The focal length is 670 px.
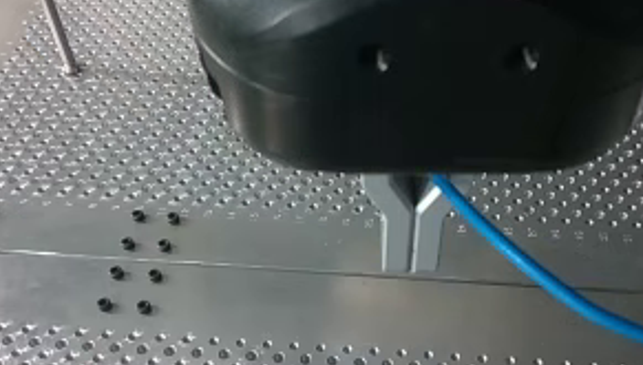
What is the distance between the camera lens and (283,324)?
50.7 centimetres

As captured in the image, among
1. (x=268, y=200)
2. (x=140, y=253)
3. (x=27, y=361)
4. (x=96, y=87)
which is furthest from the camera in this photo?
(x=96, y=87)

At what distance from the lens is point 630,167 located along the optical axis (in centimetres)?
61.5

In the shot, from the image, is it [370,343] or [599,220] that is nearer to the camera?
[370,343]

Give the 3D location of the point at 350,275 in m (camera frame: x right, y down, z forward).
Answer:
(0.023, 0.075, 0.538)

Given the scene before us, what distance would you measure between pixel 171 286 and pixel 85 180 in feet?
0.491

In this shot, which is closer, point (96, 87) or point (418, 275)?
point (418, 275)

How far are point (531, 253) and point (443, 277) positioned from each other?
0.080m

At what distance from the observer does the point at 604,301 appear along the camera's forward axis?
20.21 inches

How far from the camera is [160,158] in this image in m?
0.636

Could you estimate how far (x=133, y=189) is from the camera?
0.609 m

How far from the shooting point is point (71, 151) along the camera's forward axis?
0.644 m

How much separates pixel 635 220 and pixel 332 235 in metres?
0.264

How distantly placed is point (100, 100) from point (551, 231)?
17.88 inches

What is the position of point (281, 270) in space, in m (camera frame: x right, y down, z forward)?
(-0.032, 0.072, 0.543)

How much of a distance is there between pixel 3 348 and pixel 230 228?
0.624 ft

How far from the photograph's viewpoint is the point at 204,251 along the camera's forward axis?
0.559 meters

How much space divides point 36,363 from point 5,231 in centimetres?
13.8

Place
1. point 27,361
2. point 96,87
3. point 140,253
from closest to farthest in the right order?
point 27,361, point 140,253, point 96,87

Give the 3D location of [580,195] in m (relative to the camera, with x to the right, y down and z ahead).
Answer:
(0.232, 0.012, 0.591)

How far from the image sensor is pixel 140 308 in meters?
0.518

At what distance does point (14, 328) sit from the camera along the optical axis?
51.2 centimetres
